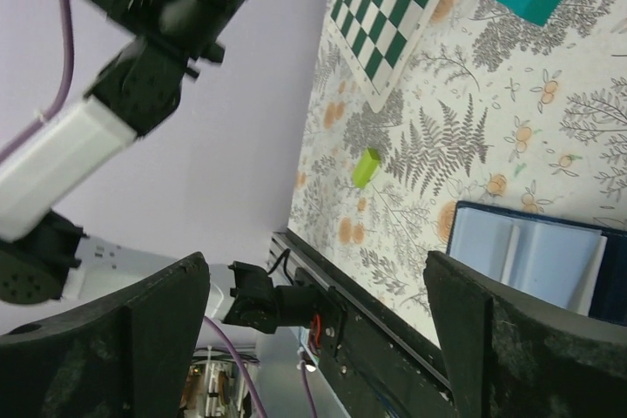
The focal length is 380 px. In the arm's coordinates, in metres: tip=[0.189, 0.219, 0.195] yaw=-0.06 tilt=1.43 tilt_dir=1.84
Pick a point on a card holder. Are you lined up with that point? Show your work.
Card holder: at (577, 263)
Where the gripper would land if it went straight down: (580, 281)
Offset right in the image ≈ -0.001 m
Offset up in the image ≈ 0.011 m
Image right, in the arm's axes = (cos(yaw), sin(yaw)) = (cos(-0.06), sin(-0.06)) = (0.998, -0.060)
Image up, in the arm's axes = (-sin(yaw), cos(yaw)) = (0.060, 0.998)
Move = offset right × image right + offset up × image up = -0.001 × (0.998, -0.060) + 0.011 × (0.060, 0.998) = (0.000, 0.011) m
New position = tip + move = (0.189, 0.219) + (0.000, 0.011) = (0.189, 0.230) m
Length of the move = √(0.000² + 0.011²) = 0.011 m
Lined up (within 0.02 m)? 0.011 < 0.02, so yes
